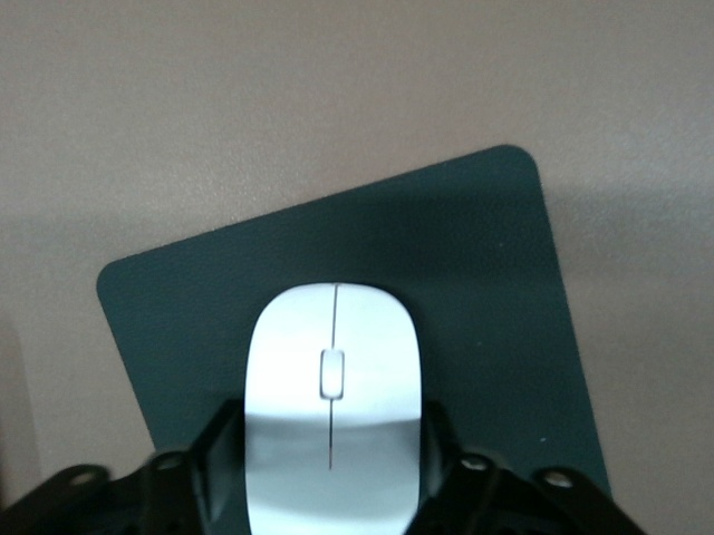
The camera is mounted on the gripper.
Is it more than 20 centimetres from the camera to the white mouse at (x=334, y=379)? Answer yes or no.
no
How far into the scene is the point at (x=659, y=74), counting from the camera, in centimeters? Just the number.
14.2
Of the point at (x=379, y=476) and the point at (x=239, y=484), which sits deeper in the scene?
point at (x=239, y=484)
